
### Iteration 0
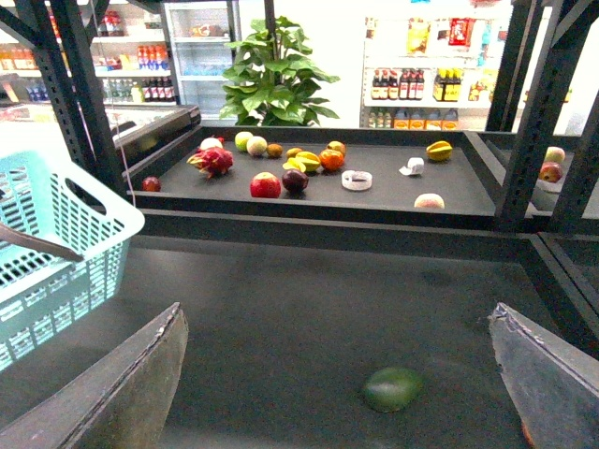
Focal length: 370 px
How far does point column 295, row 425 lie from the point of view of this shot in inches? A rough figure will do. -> ~21 in
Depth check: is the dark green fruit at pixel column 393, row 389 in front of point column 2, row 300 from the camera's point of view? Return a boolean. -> false
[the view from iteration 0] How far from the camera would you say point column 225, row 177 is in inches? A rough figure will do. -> ~51 in

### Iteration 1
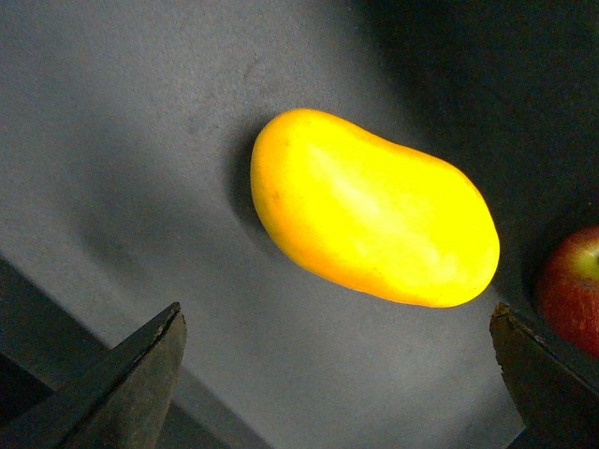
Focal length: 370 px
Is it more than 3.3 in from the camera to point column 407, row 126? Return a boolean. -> true
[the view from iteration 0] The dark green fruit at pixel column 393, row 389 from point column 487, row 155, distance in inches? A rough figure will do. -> ~39 in
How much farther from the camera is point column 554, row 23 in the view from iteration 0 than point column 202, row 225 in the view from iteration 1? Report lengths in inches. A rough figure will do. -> 19 in
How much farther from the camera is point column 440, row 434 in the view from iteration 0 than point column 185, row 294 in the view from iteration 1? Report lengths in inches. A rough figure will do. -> 14 in
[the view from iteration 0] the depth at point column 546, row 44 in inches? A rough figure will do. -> ~26 in
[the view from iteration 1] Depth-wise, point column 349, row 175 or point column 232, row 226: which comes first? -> point column 349, row 175
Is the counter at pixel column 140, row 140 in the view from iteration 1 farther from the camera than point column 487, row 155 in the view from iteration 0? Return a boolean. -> false
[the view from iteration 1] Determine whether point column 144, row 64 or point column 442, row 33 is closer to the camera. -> point column 144, row 64
